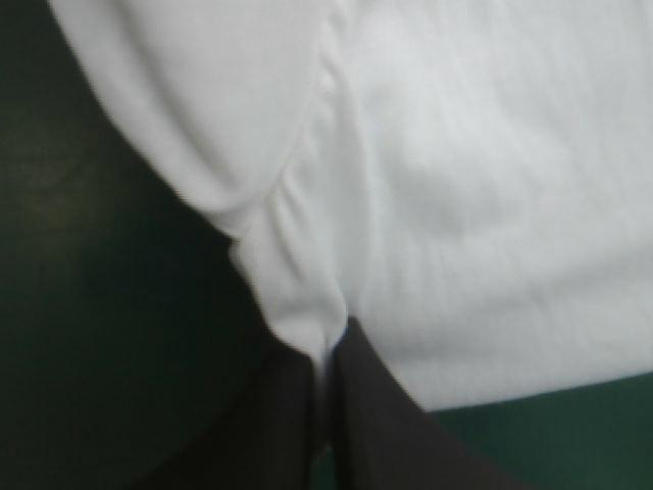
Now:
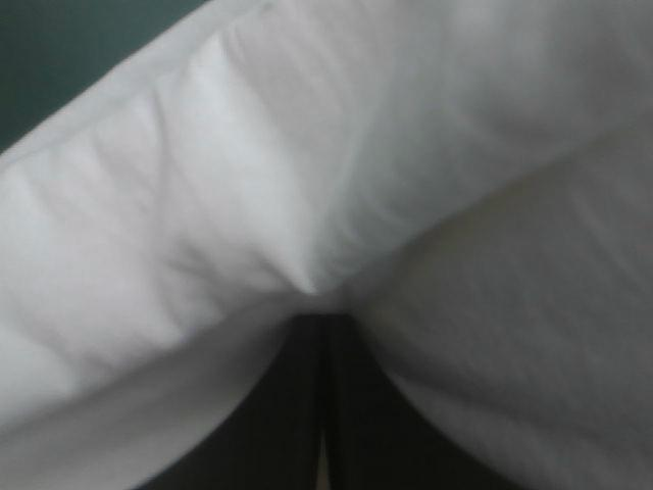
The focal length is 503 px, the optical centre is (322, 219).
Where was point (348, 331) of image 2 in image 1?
on the gripper
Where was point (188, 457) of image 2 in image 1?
on the gripper
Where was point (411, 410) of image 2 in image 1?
on the gripper
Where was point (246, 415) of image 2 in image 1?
on the gripper
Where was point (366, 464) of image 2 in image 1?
on the gripper
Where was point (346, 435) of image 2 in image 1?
on the gripper
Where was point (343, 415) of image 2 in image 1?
on the gripper
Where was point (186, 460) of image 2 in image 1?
on the gripper
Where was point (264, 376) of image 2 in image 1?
on the gripper
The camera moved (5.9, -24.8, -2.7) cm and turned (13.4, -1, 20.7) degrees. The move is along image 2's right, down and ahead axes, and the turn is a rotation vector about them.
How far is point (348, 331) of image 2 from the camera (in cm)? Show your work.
Match in image 1: it moves with the camera, so can't triangulate
Estimated depth ≈ 10.6 cm
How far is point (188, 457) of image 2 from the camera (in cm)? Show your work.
Match in image 1: it moves with the camera, so can't triangulate
Estimated depth ≈ 6.5 cm
